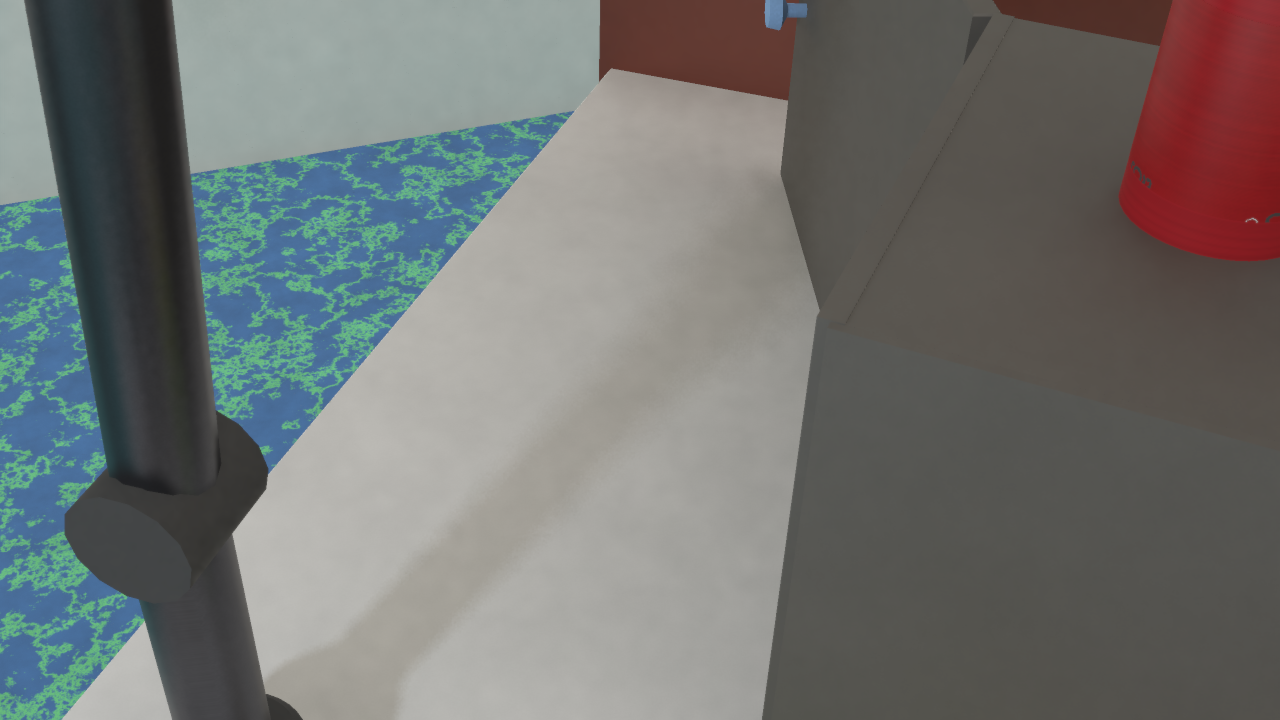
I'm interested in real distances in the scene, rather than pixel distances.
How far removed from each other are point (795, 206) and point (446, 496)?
0.39 metres

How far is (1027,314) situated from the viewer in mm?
423

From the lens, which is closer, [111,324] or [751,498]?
[111,324]

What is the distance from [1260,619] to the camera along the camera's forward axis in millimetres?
409

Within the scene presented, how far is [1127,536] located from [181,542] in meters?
0.32

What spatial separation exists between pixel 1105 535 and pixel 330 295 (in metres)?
2.03

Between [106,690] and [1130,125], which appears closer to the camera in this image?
[1130,125]

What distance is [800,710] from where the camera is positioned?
518 millimetres

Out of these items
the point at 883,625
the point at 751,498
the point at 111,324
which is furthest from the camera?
the point at 751,498

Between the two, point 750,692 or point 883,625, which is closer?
point 883,625

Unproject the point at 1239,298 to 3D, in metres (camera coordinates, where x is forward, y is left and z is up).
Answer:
(0.434, -0.190, 0.019)

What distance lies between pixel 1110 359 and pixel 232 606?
13.62 inches

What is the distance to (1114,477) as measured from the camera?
402 mm

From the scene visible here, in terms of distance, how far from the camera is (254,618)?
0.72 m

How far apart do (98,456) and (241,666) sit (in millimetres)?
1548

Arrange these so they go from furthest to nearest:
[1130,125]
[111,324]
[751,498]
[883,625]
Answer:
1. [751,498]
2. [1130,125]
3. [883,625]
4. [111,324]

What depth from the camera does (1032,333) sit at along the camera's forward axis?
41.5 centimetres

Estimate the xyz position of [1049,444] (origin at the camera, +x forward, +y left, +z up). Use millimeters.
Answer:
(405, -121, -25)

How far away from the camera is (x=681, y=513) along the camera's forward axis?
790 millimetres

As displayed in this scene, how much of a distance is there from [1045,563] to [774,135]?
0.77 meters

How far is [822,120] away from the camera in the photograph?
3.059ft

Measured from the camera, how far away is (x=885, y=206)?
18.53 inches

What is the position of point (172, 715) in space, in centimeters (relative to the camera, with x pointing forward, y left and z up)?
(57.8, 19.7, -15.0)
